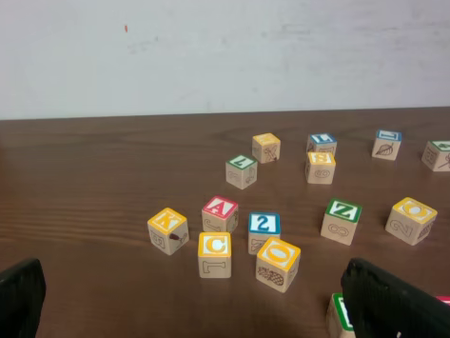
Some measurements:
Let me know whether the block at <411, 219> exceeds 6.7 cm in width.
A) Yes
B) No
B) No
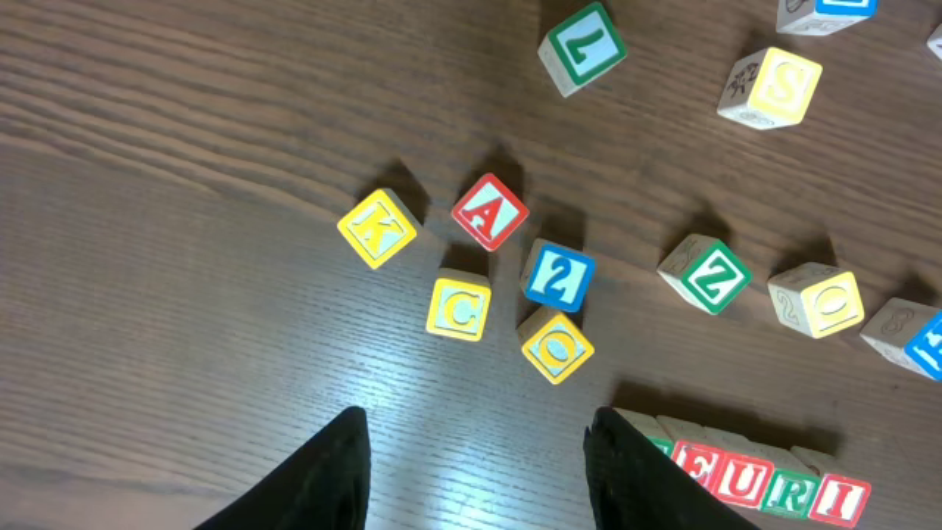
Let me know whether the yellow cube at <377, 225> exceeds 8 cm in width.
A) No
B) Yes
A) No
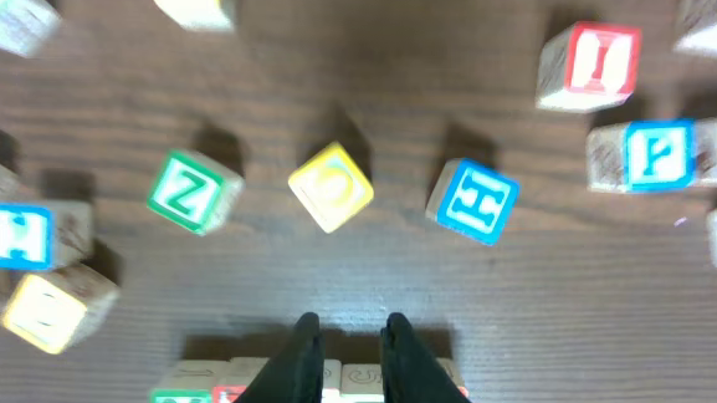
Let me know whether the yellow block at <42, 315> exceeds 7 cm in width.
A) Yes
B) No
B) No
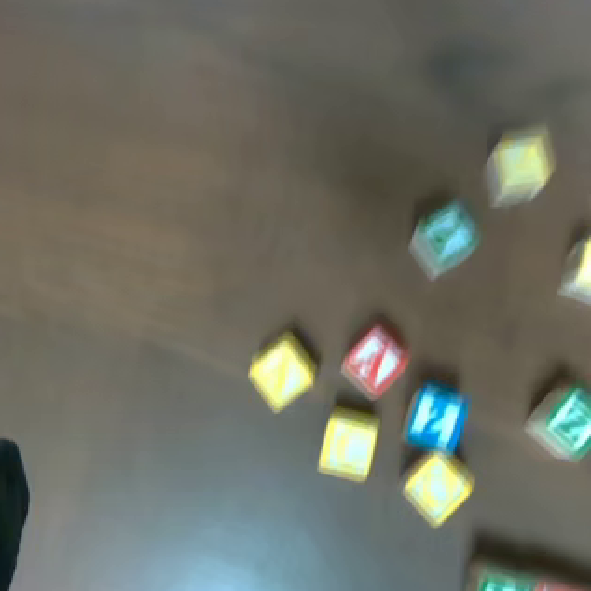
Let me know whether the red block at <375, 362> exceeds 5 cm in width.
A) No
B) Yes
A) No
